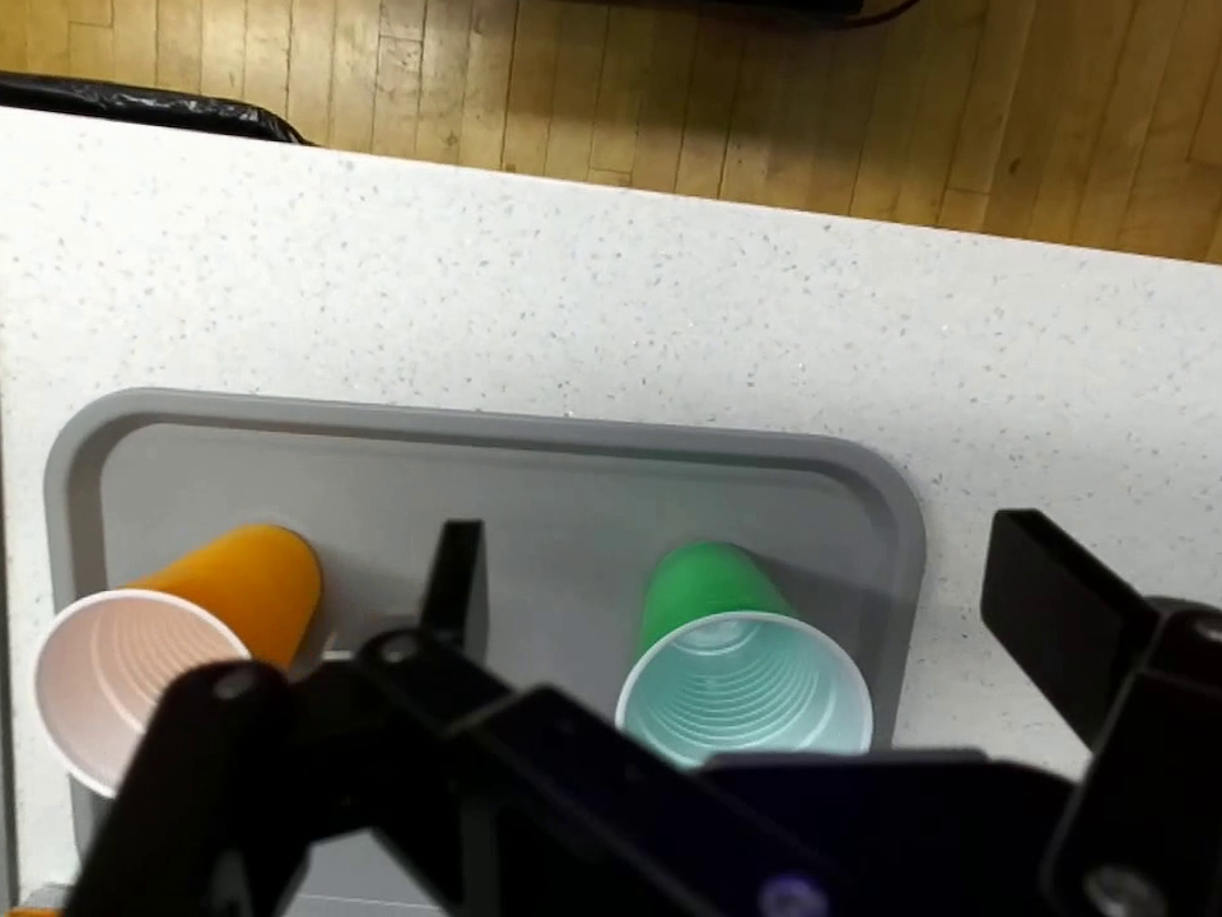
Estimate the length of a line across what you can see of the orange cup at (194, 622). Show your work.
Physical size ≈ 13.7 cm
Endpoints: (45, 733), (304, 541)
Apparent size = sqrt((304 - 45)^2 + (733 - 541)^2) = 322 px
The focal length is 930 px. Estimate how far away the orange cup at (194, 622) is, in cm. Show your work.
Distance from the camera = focal length * physical size / apparent size = 930 * 13.7 / 322 = 39.6 cm
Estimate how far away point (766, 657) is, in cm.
43.4
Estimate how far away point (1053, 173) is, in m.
1.176
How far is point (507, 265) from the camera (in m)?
0.425
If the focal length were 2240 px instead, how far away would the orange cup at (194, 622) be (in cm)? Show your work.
Distance from the camera = focal length * physical size / apparent size = 2240 * 13.7 / 322 = 95.3 cm
